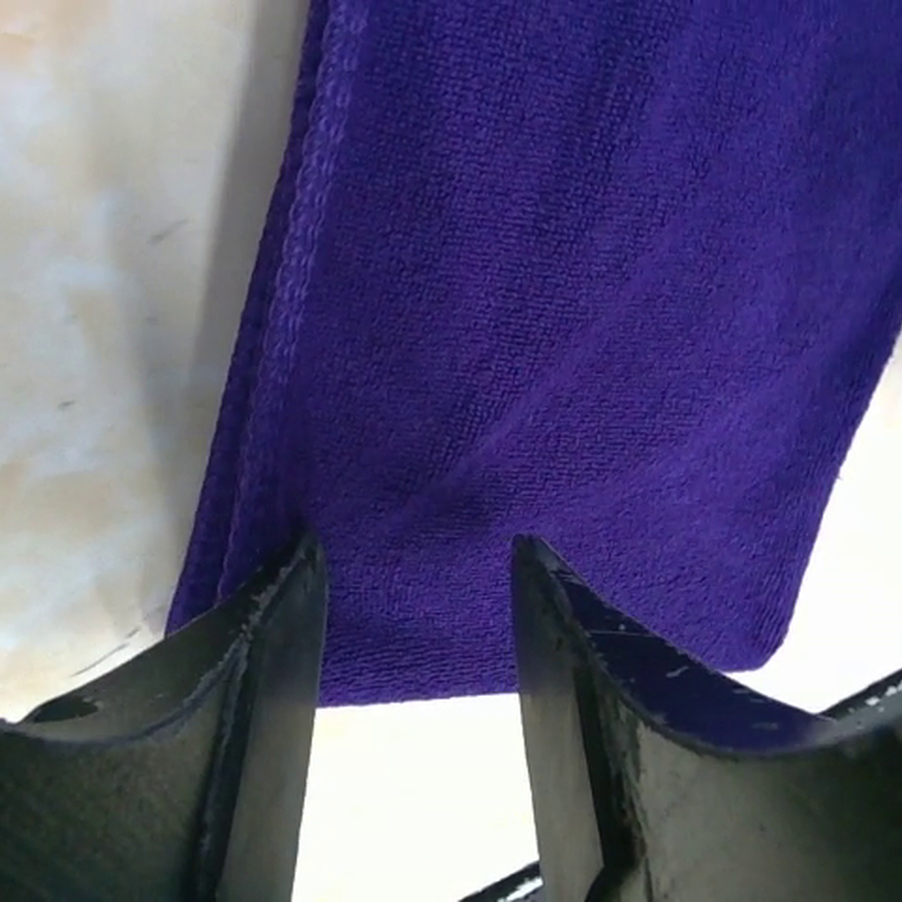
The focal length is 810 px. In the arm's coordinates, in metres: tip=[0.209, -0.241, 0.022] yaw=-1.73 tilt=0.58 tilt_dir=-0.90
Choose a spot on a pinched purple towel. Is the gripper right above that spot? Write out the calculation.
Pinched purple towel: at (621, 196)
Going straight down, the gripper lands at: (401, 537)
Error right in the picture ≈ 0.042 m
Error up in the picture ≈ 0.060 m
Picture right, in the arm's axes = (cos(yaw), sin(yaw)) = (cos(-1.73), sin(-1.73)) = (-0.159, -0.987)
Picture up, in the arm's axes = (-sin(yaw), cos(yaw)) = (0.987, -0.159)
Move = error right × picture right + error up × picture up = 0.042 × (-0.159, -0.987) + 0.060 × (0.987, -0.159) = (0.053, -0.051) m
Goal = tip + move = (0.209, -0.241) + (0.053, -0.051) = (0.262, -0.292) m
Distance to move = √(0.053² + (-0.051)²) = 0.074 m
Lined up (within 0.02 m)? 0.074 ≥ 0.02, so no
